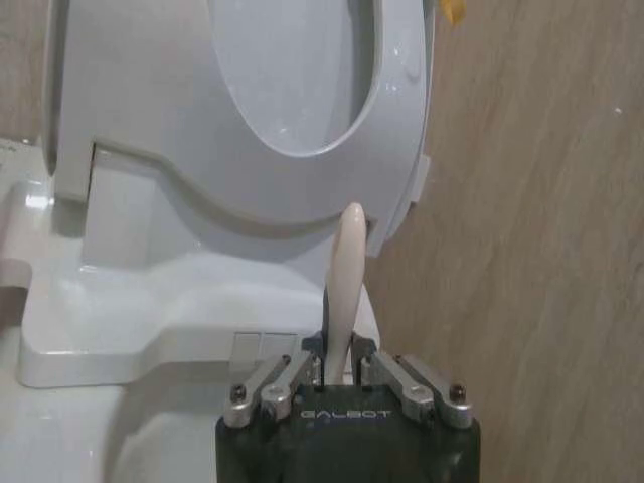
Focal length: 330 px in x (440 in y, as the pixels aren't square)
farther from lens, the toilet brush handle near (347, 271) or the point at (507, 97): point at (507, 97)
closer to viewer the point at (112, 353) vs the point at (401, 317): point at (112, 353)
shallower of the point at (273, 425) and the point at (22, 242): point at (273, 425)
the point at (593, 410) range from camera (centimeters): 48.0
